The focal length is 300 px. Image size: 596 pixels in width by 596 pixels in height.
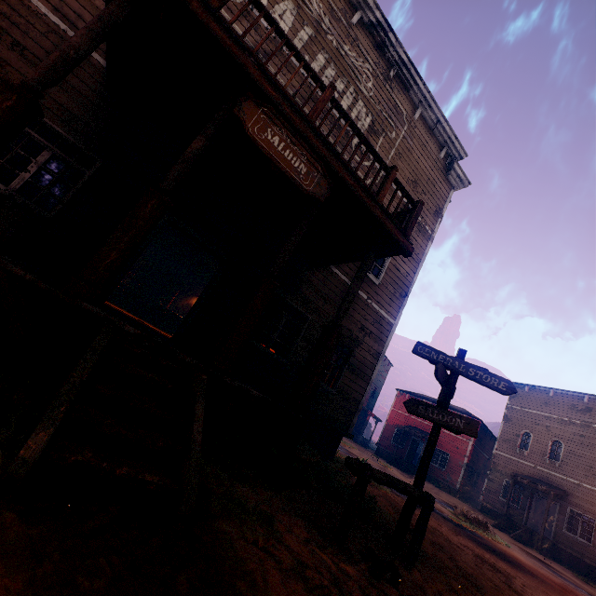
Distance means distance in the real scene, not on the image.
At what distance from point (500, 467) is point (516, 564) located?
1787 cm

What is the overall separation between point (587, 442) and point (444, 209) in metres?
21.1

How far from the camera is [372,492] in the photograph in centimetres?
807

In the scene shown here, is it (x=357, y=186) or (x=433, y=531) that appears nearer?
(x=357, y=186)

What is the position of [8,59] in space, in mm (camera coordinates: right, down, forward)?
(-5037, -4161, 5191)

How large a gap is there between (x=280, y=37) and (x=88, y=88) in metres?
4.02

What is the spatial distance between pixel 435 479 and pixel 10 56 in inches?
1341

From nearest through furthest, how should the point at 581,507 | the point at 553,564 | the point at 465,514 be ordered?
1. the point at 465,514
2. the point at 553,564
3. the point at 581,507

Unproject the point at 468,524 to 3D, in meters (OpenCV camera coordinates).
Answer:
(6.90, 9.16, 12.03)

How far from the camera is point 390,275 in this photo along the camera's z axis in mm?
10422

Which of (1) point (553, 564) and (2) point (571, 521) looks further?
(2) point (571, 521)

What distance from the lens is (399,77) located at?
10.6 metres

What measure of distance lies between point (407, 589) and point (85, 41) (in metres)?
7.30

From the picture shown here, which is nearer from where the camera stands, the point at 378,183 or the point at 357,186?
the point at 357,186

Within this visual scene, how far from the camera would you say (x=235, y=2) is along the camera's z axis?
736cm

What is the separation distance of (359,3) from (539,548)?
29.0 metres

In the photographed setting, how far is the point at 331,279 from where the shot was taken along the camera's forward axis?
355 inches

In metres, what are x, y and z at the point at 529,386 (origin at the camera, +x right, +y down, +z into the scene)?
(19.61, 7.46, 25.25)

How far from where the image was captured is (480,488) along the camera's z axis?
29.1 m

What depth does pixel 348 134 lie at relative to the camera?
30.7ft

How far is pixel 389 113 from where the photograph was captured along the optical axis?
33.9 ft

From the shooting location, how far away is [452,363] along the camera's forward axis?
215 inches

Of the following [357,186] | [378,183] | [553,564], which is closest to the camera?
[357,186]
